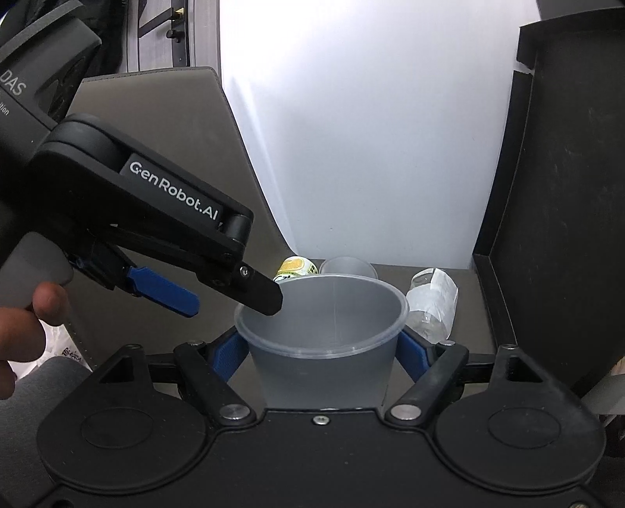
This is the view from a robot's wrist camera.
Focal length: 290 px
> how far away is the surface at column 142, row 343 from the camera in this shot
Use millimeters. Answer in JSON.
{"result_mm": 272}
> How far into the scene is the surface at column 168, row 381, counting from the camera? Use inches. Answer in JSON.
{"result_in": 3.1}
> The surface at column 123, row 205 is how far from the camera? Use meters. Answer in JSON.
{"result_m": 0.076}
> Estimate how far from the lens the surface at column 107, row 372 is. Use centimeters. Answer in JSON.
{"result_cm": 6.5}
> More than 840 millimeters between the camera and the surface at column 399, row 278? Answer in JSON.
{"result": false}
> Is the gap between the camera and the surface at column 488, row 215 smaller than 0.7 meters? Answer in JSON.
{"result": true}
